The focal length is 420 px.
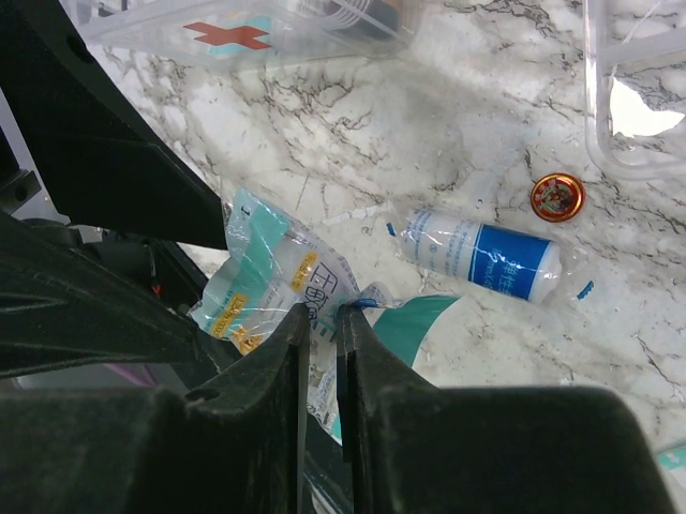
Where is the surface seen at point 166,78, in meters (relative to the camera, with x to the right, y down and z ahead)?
(-0.178, -0.180, 0.417)

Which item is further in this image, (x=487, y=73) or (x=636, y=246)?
(x=487, y=73)

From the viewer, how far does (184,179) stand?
143 mm

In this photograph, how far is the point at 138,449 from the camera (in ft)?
0.101

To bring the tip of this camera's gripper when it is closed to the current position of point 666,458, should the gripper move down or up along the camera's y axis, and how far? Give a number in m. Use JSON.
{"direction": "down", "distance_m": 0.082}

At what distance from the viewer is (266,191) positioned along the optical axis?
0.354 metres

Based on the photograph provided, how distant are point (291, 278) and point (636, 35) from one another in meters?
0.200

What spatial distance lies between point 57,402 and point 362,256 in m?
0.273

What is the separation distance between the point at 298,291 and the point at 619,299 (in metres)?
0.173

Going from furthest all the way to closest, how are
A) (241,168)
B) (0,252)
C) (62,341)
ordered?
(241,168) → (62,341) → (0,252)

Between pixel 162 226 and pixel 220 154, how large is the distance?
24.6cm

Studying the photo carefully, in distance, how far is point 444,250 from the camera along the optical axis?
233mm

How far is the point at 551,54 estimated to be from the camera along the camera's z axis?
21.9cm

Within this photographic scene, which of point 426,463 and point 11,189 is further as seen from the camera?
point 11,189

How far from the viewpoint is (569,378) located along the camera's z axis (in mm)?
232

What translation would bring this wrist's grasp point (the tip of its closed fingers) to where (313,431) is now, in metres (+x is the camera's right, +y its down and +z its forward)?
(-0.020, 0.127, 0.206)

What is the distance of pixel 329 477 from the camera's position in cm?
34.9

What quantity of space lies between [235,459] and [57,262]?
0.256 feet

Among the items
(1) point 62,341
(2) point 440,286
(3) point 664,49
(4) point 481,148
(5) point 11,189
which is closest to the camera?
(1) point 62,341

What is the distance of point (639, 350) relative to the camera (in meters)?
0.211

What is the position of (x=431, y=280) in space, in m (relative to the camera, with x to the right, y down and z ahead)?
(0.056, 0.014, 0.275)

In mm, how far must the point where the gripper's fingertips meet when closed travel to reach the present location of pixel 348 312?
21

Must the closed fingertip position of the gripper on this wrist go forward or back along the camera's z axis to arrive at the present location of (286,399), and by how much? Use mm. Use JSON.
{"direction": "back", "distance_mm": 75}

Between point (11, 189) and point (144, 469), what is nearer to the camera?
point (144, 469)

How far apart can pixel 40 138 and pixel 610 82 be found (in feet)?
0.804

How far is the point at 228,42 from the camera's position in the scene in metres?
0.282

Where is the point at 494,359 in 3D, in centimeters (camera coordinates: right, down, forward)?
(9.1, 6.1, 25.6)
